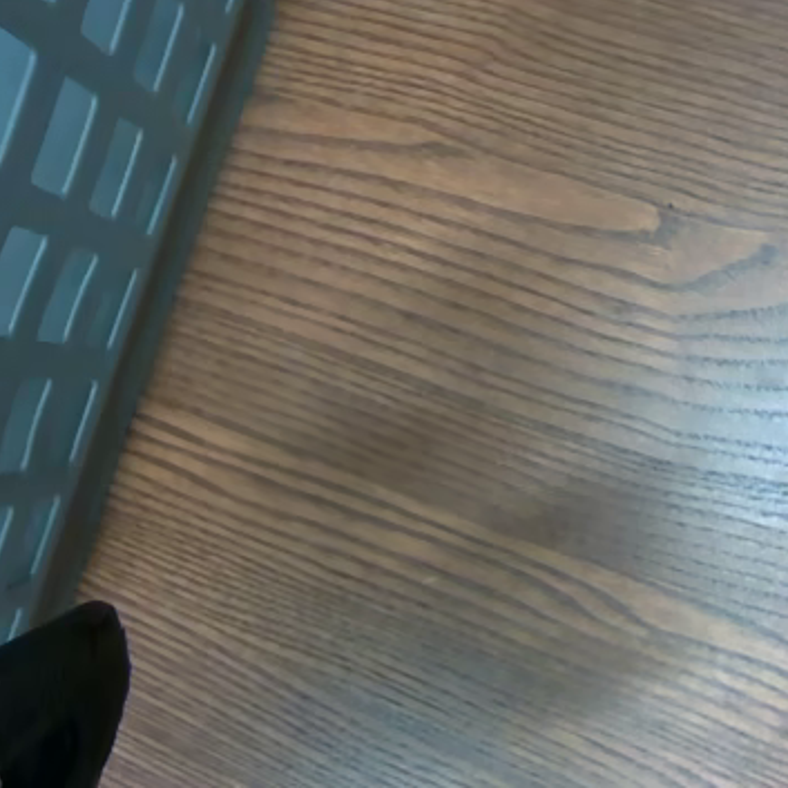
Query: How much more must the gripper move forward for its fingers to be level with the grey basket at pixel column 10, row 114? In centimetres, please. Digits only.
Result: 9.1
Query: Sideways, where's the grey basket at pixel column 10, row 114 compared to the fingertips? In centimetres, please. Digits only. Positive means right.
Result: -10.2
